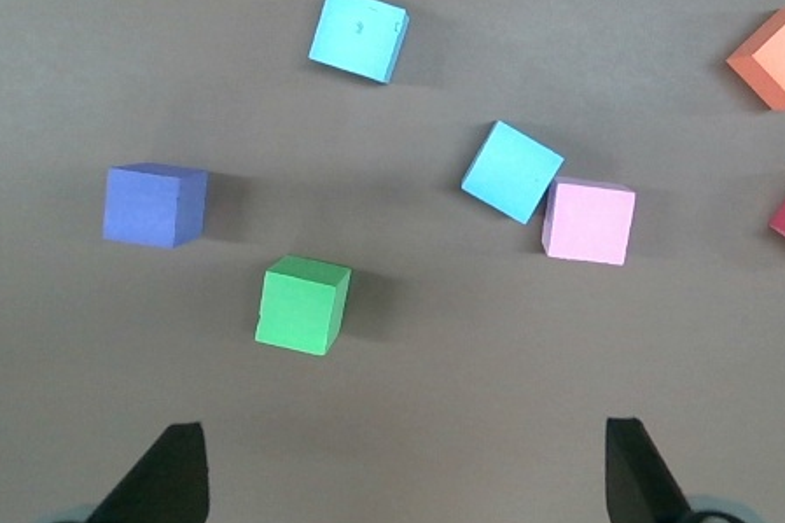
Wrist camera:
[request] Suppose the frame gets spun around a half turn. Would the purple block at (154, 200) then be to the right or left of the blue block at (511, 174)?
A) left B) right
[reply] B
[request] An arrow drawn on the photo from the blue block at (511, 174) to the purple block at (154, 200) points which way horizontally, right or left?
A) left B) right
[reply] A
